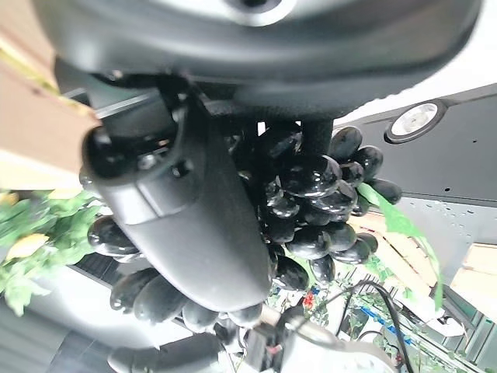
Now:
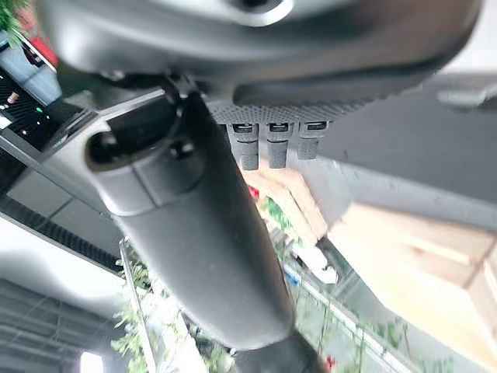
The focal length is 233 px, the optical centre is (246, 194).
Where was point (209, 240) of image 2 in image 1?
moved
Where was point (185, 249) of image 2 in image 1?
moved
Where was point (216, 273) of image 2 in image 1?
moved
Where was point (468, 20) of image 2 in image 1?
on the gripper
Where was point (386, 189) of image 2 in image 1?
out of view
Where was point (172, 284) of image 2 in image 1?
on the gripper
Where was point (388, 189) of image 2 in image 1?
out of view
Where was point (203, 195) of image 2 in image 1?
on the gripper
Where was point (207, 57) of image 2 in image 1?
on the gripper
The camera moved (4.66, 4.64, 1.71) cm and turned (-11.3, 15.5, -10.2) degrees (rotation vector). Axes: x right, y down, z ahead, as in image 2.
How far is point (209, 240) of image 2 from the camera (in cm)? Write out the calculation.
In image 1: it moved, so can't triangulate
Estimated depth ≈ 7.7 cm
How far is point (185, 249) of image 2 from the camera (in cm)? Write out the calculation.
In image 1: it moved, so can't triangulate
Estimated depth ≈ 7.8 cm
